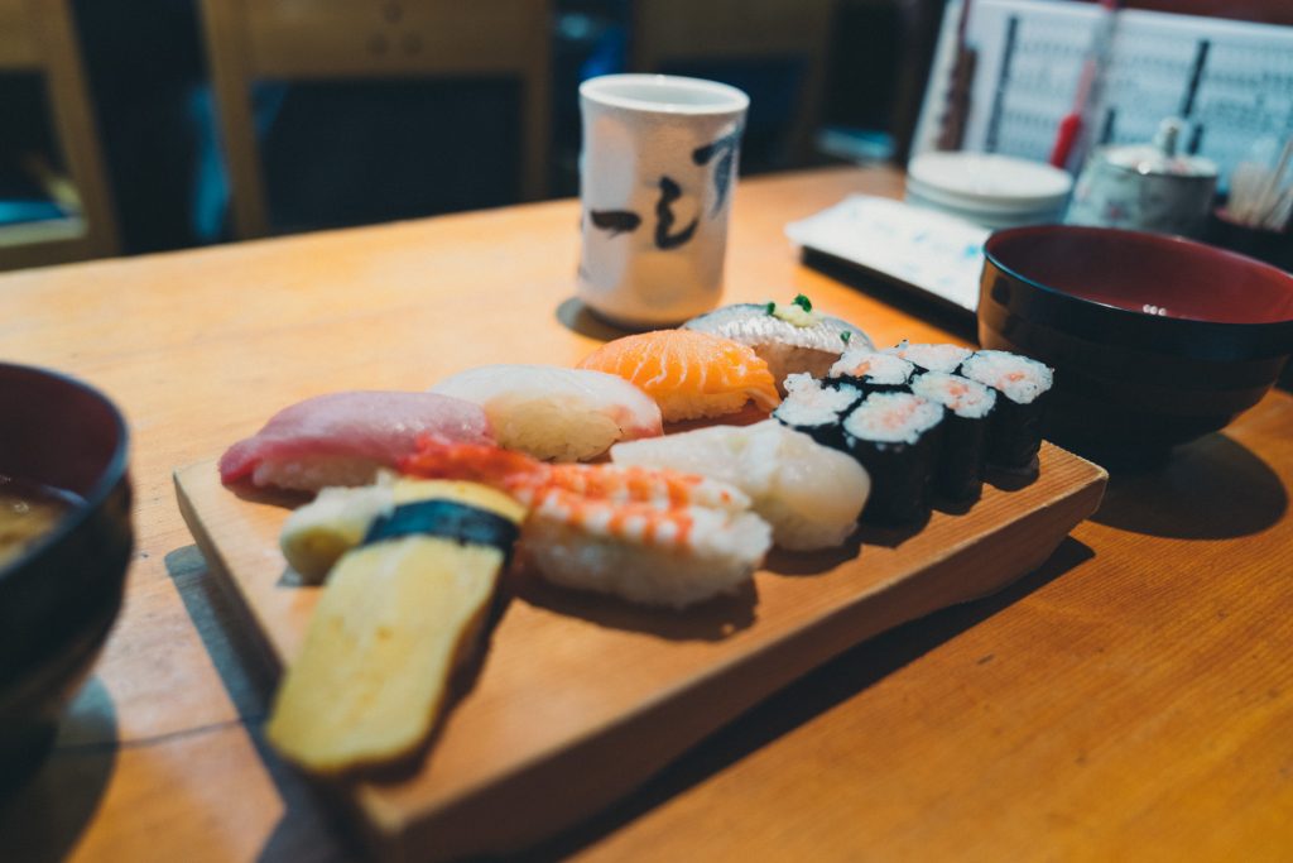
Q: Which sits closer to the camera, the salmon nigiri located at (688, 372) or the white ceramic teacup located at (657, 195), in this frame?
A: The salmon nigiri.
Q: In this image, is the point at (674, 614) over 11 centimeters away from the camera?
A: Yes.
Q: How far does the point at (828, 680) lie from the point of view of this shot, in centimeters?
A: Approx. 28.9 centimeters.
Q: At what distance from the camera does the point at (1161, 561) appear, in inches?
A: Approx. 13.3 inches.
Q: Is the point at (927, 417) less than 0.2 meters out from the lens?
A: No.
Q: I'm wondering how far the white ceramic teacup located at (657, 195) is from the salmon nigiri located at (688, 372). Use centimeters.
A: Approx. 9.2 centimeters.
